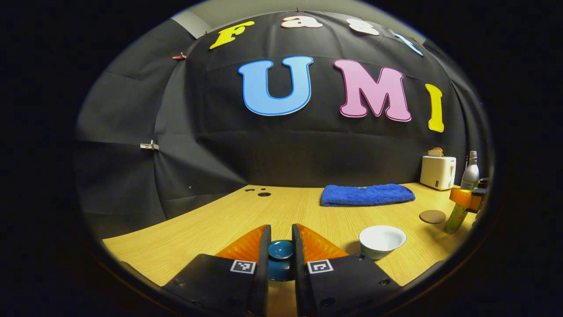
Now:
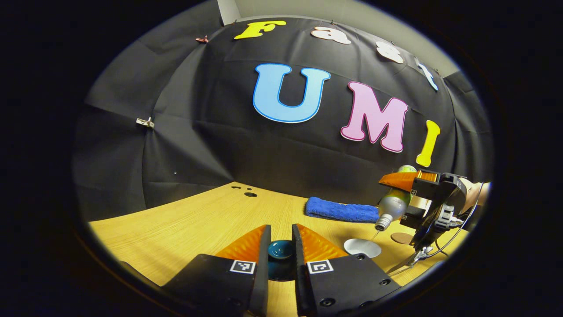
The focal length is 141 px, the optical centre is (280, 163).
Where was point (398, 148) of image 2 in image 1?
[406, 117]
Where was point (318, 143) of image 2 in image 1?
[321, 129]
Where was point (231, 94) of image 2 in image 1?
[223, 101]
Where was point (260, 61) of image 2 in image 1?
[240, 63]
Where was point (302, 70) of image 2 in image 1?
[284, 61]
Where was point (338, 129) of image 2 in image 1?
[337, 109]
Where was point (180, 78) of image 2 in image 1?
[170, 98]
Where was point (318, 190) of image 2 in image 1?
[336, 177]
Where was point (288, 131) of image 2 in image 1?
[287, 123]
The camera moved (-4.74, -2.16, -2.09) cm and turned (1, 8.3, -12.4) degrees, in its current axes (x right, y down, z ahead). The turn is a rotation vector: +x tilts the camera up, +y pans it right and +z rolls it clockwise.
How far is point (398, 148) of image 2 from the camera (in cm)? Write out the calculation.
In image 1: (406, 117)
Lens distortion: too large to triangulate
Depth by eye ≈ 51.7 cm
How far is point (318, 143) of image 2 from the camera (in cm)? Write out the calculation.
In image 1: (321, 129)
Lens distortion: too large to triangulate
Depth by eye ≈ 57.6 cm
